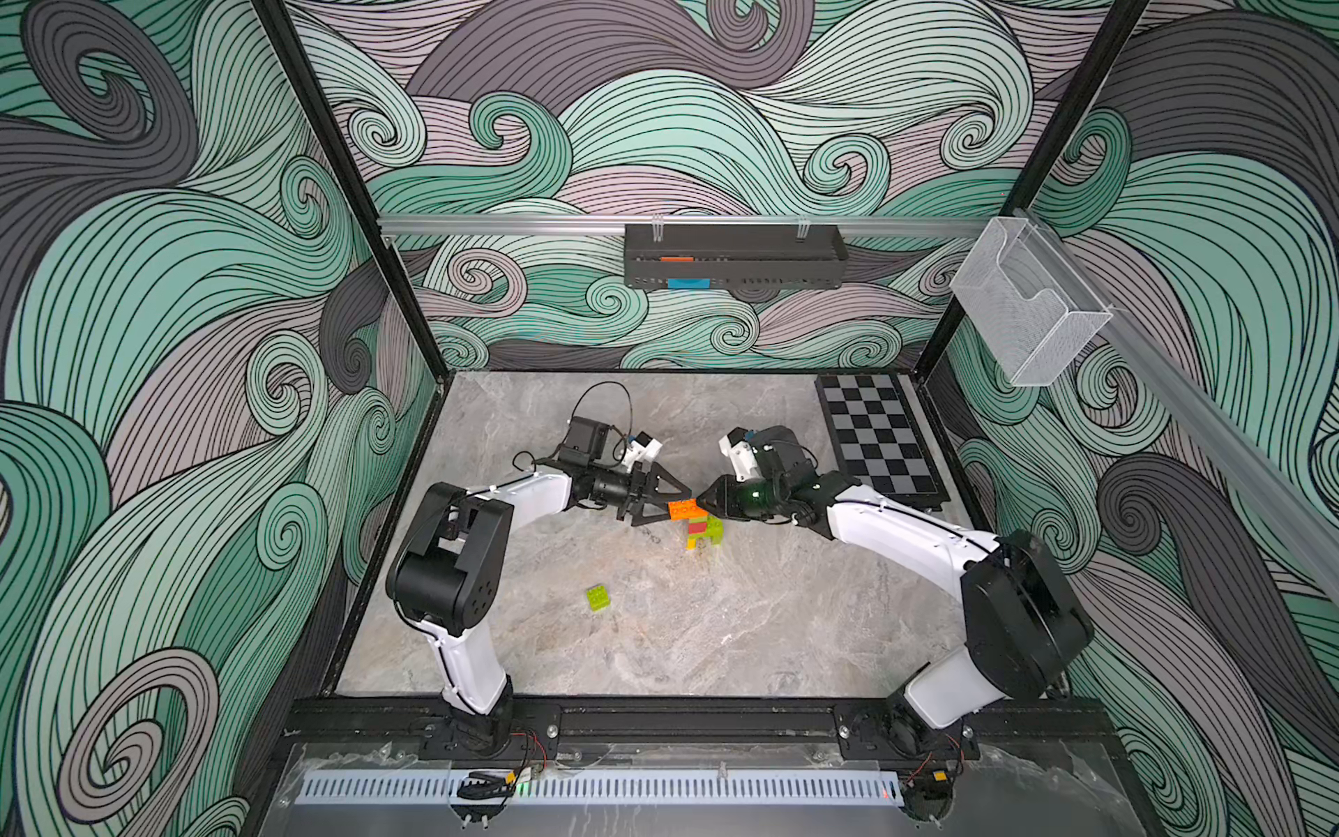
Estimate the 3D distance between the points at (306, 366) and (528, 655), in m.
0.58
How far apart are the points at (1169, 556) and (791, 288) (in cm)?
74.8
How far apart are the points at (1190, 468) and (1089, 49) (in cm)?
62.9
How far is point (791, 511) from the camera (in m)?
0.66
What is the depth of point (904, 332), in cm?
119.6
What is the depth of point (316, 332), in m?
0.83
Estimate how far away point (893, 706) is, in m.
0.68
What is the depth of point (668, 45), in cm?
76.5
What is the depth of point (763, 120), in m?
0.85
